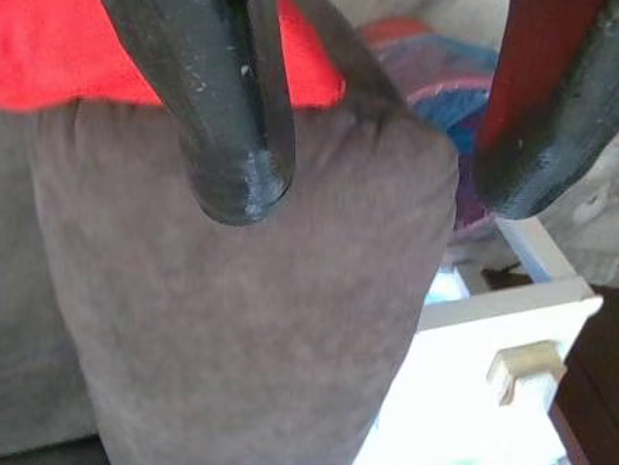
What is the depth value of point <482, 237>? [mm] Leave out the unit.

1239

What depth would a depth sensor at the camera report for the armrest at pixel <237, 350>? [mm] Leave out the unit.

364

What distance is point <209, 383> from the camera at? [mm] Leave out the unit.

392

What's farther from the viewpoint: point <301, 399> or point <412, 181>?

point <301, 399>

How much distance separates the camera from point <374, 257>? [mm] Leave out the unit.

326

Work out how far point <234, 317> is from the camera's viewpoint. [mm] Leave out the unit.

341

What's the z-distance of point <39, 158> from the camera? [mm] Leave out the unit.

332

